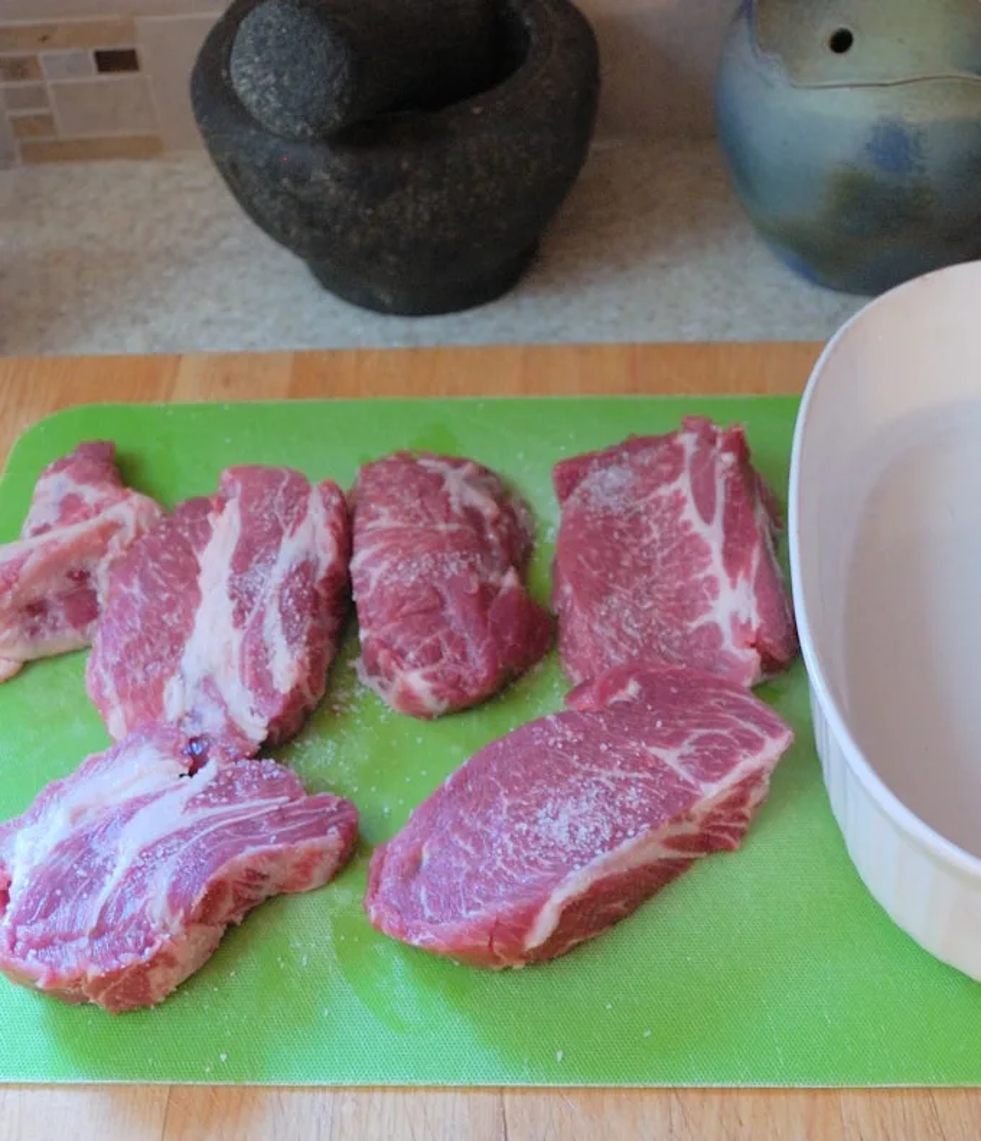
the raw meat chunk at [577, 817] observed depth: 62.9 cm
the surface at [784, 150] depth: 73.4 cm
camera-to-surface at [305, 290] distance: 81.3 cm
